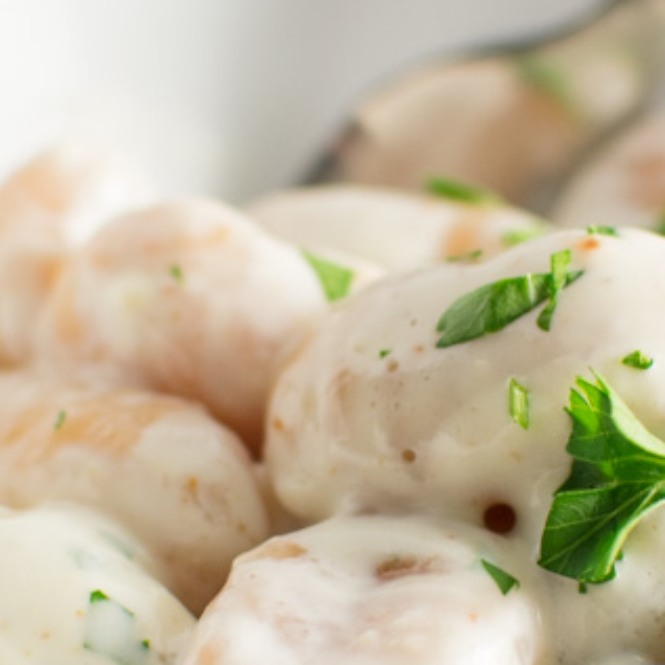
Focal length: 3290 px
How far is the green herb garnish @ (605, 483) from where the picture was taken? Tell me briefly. It's 249 mm away.
